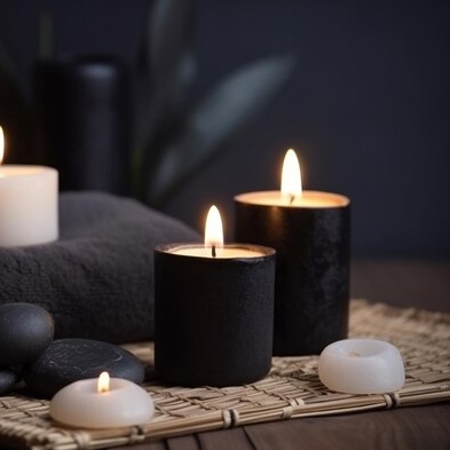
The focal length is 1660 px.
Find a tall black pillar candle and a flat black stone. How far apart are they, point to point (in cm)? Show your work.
Tall black pillar candle: at (304, 262), depth ~ 94.1 cm
Flat black stone: at (79, 365), depth ~ 86.5 cm
Difference across the image ~ 13.7 cm
Depth difference = 94.1 - 86.5 = 7.6 cm
Distance = sqrt(difference across the image**2 + depth difference**2) = sqrt(13.7**2 + 7.6**2) = 15.7 cm
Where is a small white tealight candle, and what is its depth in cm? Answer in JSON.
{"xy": [102, 403], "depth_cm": 79.8}
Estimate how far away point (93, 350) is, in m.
0.88
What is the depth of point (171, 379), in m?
0.89
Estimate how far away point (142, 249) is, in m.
0.99
